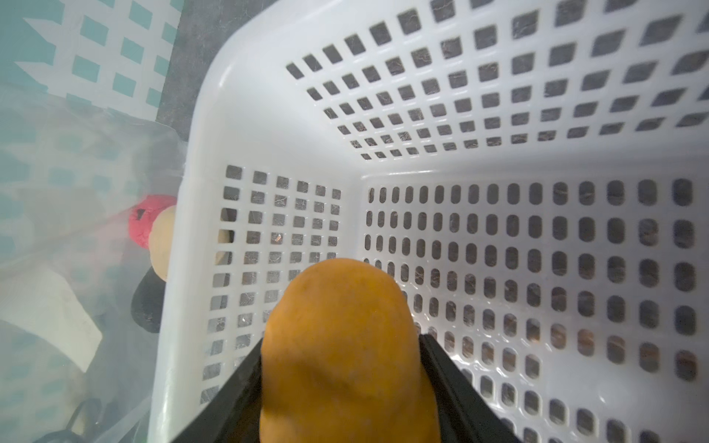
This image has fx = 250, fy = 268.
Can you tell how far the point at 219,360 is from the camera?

0.125m.

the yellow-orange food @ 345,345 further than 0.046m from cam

Yes.

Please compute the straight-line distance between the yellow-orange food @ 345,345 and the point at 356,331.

0.004m.

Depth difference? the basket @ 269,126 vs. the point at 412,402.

0.064m.

